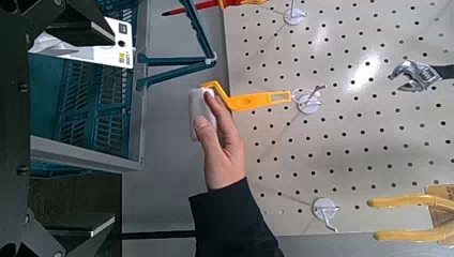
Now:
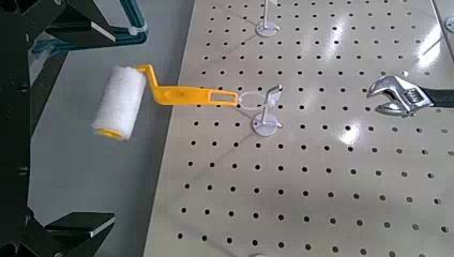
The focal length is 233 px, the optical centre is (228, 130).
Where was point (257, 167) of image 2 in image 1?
[308, 138]
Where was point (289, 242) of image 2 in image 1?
[340, 187]
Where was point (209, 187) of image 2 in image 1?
[275, 159]
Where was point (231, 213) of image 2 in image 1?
[295, 174]
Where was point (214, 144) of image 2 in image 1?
[271, 126]
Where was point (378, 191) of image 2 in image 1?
[402, 141]
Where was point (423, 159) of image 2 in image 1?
[437, 111]
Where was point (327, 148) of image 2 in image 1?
[359, 115]
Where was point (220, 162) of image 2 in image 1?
[278, 139]
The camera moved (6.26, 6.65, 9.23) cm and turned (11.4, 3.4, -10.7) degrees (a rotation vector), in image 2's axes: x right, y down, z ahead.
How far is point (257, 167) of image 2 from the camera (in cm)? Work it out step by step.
Match in image 1: (308, 138)
Lens distortion: small
Without the rotation = (308, 138) rotated by (-11.4, -3.4, 10.7) degrees = (288, 198)
Shift in x = 288 - 257 = 31 px
Pixels from centre = 288 - 228 = 60 px
Depth = (focal length · move right - pixels from centre · move ahead) / shift = (233 · 6.26 - 60 · 9.23) / 31 = (1458.58 - 553.8) / 31 = 904.78 / 31 = 29.2 cm
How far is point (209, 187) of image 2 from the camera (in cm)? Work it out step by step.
Match in image 1: (275, 159)
Lens distortion: small
Without the rotation = (275, 159) rotated by (-11.4, -3.4, 10.7) degrees = (252, 215)
Shift in x = 252 - 209 = 43 px
Pixels from centre = 252 - 228 = 24 px
Depth = (focal length · move right - pixels from centre · move ahead) / shift = (233 · 6.26 - 24 · 9.23) / 43 = (1458.58 - 221.52) / 43 = 1237.06 / 43 = 28.8 cm
